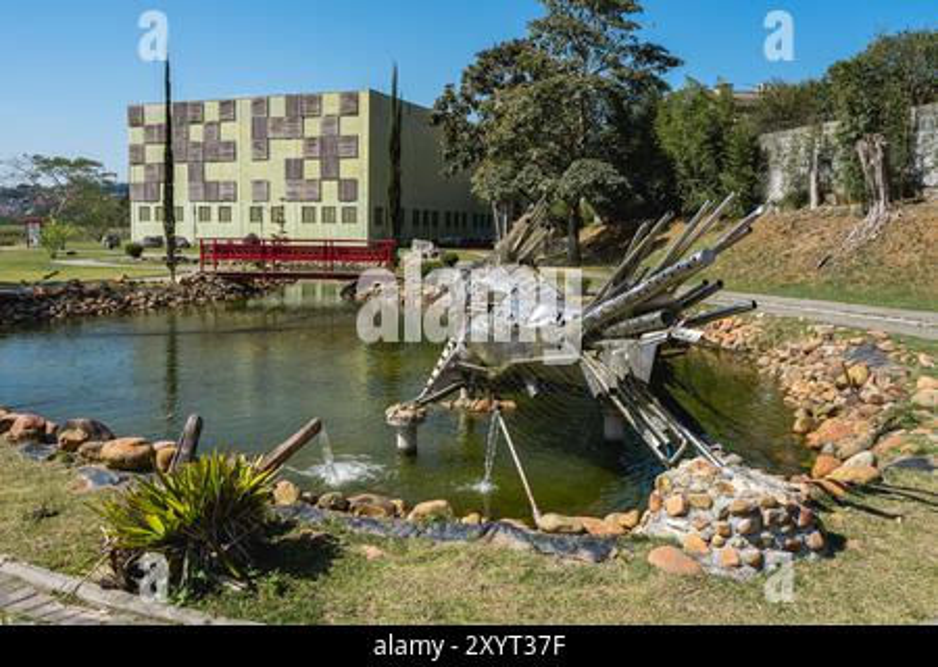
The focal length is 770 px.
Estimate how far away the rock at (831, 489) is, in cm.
925.0
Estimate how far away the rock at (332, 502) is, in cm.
893.8
